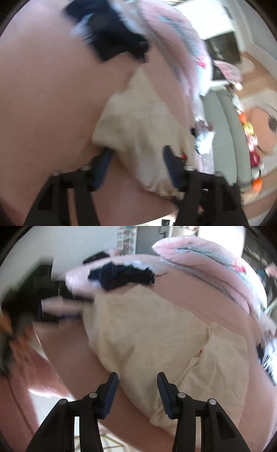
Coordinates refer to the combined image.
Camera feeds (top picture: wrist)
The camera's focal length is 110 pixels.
Which is more close to camera, pixel (93, 115) or pixel (198, 90)? Tell me briefly. Between pixel (93, 115) and pixel (198, 90), the one that comes first in depth is pixel (93, 115).
Depth reading at pixel (208, 93)? Tell me briefly. From where the picture was taken, pixel (208, 93) is about 1354mm away.
Let me know the depth of pixel (188, 76). Tell me briefly. In this image, the depth of pixel (188, 76) is roughly 707mm.
whats closer to the camera pixel (185, 115) or pixel (78, 95)
Tell me briefly. Comparing pixel (185, 115) and pixel (78, 95), the smaller distance from the camera belongs to pixel (78, 95).
How far does the camera sit from pixel (154, 165)? Tell me briefly. In this image, the depth of pixel (154, 165) is roughly 168mm.
